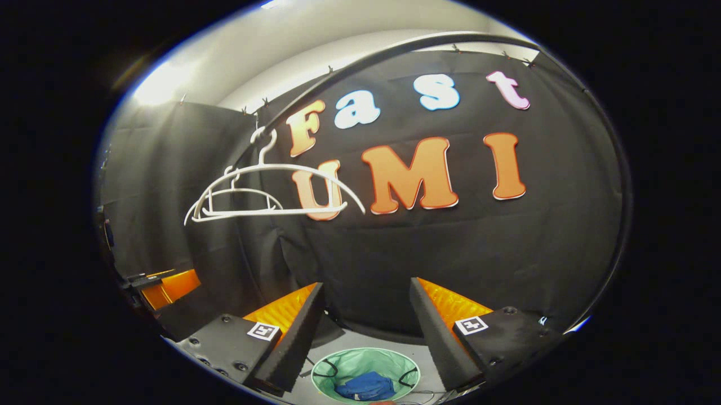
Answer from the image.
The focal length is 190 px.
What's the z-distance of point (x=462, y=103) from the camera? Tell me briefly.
Depth: 557 millimetres.
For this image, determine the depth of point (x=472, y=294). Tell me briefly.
About 628 millimetres.
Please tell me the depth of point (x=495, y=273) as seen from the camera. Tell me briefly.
Maybe 564 millimetres.
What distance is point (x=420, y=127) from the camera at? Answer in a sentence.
The camera is 648 millimetres from point (x=420, y=127).
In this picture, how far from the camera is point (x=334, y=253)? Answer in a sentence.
It's 943 millimetres away.
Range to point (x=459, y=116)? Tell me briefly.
Somewhere near 573 millimetres.
